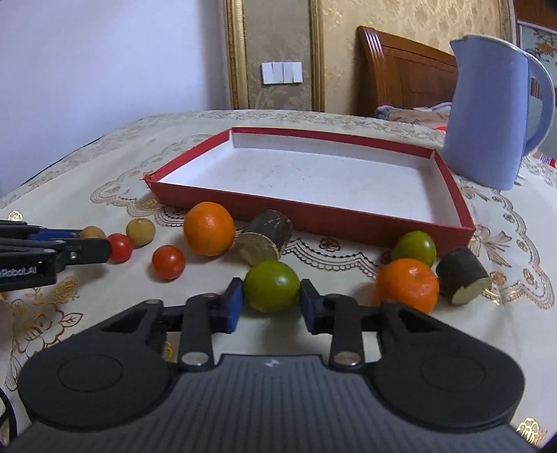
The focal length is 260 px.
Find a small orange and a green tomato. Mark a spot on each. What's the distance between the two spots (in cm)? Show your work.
Small orange: at (407, 280), depth ≈ 13.6 cm
Green tomato: at (271, 285), depth ≈ 13.3 cm
Gap across the image ≈ 8.0 cm
Depth gap = 13.6 − 13.3 = 0.3 cm
Straight-line distance = √(gap across the image² + depth gap²) = √(8.0² + 0.3²) = 8.0 cm
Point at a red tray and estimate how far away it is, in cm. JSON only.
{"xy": [360, 189], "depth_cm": 28.3}
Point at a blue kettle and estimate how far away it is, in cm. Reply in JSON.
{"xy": [486, 140], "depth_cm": 27.1}
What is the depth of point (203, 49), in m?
0.858
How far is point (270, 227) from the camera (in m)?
0.189
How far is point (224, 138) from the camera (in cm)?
38.9
